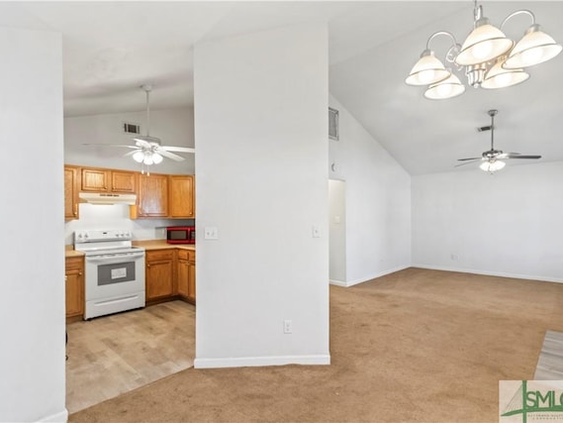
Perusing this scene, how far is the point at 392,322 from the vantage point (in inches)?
159

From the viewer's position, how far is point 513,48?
1745 mm

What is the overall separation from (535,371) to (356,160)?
169 inches

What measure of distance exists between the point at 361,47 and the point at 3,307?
4095mm

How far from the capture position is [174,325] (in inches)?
153

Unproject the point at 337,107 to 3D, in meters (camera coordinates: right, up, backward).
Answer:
(1.05, 1.93, -5.78)

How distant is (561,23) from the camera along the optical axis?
3383 mm

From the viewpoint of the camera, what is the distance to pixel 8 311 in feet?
6.41

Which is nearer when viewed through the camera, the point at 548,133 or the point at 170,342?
the point at 170,342

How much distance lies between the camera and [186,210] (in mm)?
5351

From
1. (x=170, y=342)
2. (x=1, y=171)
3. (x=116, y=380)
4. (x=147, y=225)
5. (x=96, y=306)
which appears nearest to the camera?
(x=1, y=171)

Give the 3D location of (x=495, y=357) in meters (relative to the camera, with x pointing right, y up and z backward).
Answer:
(2.09, -1.42, -3.04)

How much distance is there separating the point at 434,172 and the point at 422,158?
85 cm

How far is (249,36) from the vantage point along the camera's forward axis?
286 cm

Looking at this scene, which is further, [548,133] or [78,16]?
[548,133]

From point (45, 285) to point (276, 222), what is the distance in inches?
70.0

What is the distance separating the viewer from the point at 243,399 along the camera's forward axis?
2342 mm

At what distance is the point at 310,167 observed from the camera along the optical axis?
9.63 ft

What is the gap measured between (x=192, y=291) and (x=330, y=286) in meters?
2.63

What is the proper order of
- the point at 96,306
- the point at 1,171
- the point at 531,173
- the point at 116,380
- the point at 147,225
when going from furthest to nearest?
the point at 531,173 > the point at 147,225 > the point at 96,306 > the point at 116,380 > the point at 1,171

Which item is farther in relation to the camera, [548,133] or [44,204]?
[548,133]

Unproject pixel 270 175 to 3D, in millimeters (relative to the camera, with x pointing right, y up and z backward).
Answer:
(-98, 331, -2903)

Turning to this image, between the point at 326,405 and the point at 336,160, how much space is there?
13.9 ft
